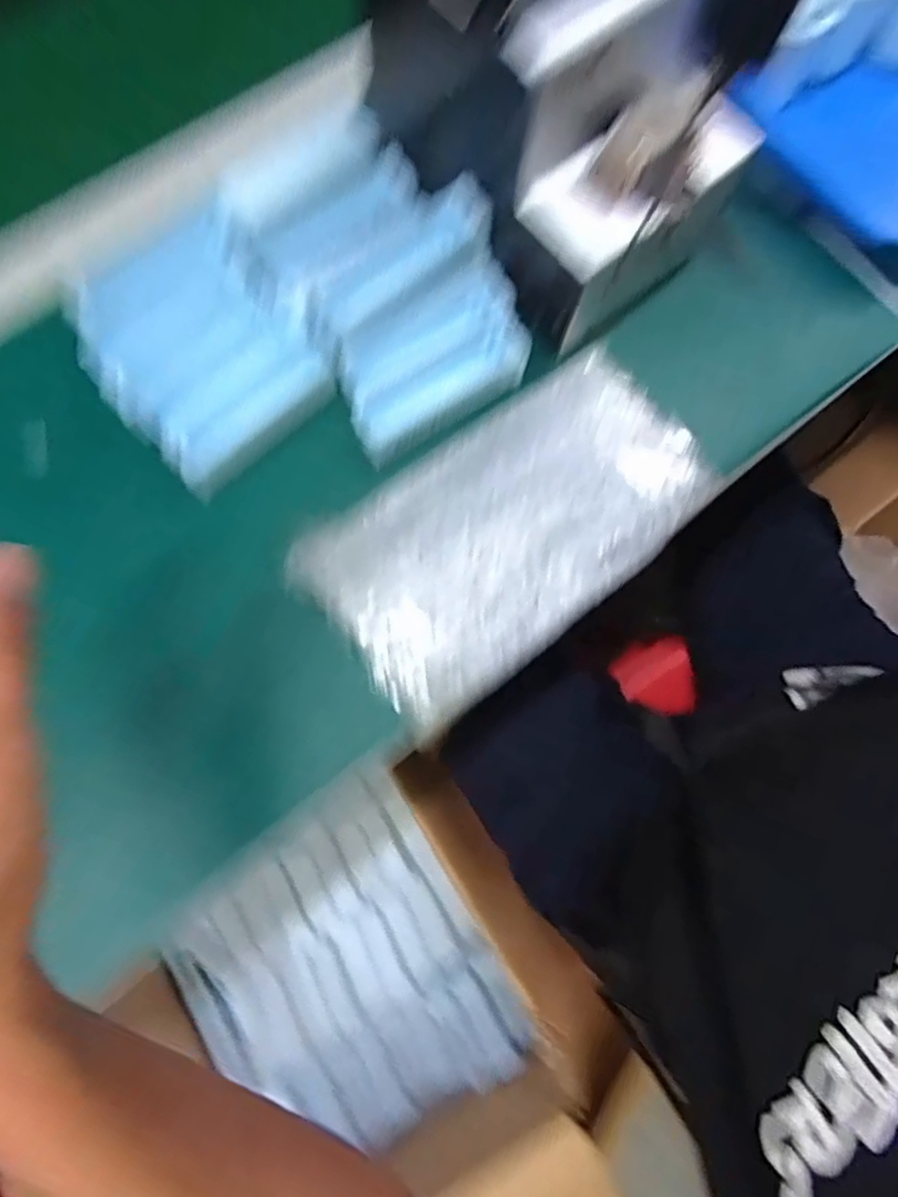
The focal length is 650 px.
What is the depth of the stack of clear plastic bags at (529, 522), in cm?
37.8
